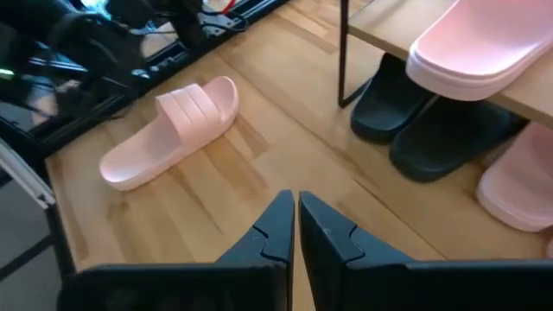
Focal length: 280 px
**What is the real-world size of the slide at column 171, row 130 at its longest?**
24.8 centimetres

